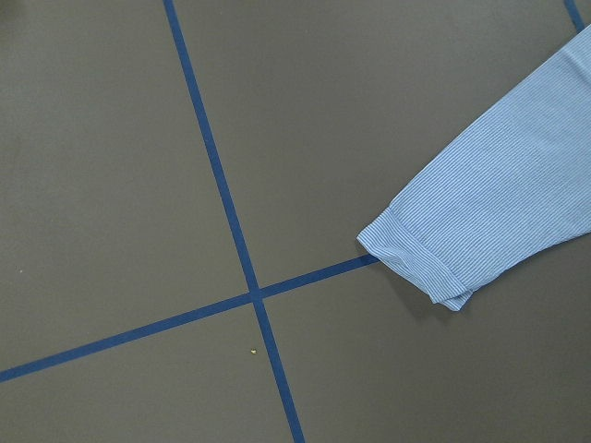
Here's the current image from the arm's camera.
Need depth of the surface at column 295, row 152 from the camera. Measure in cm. 43.6 cm
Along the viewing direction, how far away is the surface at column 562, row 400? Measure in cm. 39.7 cm
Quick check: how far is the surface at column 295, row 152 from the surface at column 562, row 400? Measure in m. 0.344 m
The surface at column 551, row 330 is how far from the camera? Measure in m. 0.405 m
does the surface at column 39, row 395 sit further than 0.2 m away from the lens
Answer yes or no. Yes
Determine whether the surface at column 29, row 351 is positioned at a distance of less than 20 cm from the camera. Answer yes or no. No
